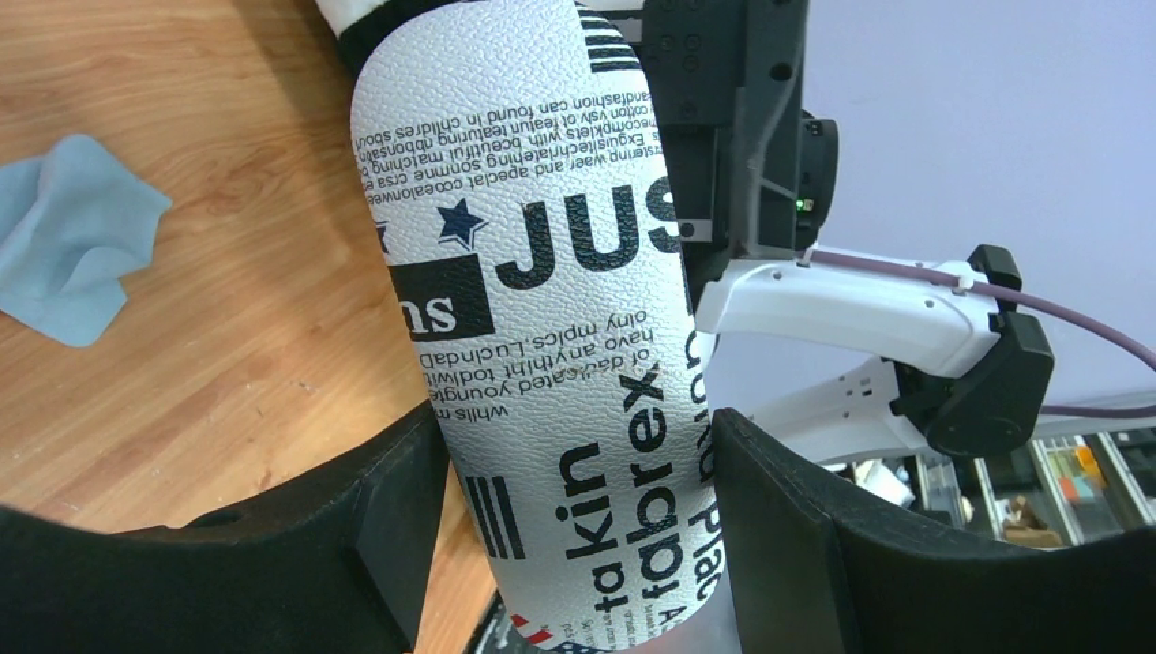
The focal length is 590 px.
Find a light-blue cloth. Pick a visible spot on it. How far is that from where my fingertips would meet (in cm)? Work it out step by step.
Where the fingertips would meet: at (585, 406), depth ≈ 14.9 cm
Light-blue cloth: at (68, 239), depth ≈ 29.1 cm
Forward = object depth - fingertip depth = 29.1 - 14.9 = 14.2 cm
Right of the fingertips ≈ -26.0 cm
Down from the fingertips ≈ -6.6 cm
Distance = sqrt(forward^2 + right^2 + down^2) = sqrt(14.2^2 + (-26.0)^2 + (-6.6)^2) = 30.4 cm
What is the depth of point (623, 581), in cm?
13.4
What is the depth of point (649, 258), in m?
0.12
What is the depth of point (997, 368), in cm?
34.6
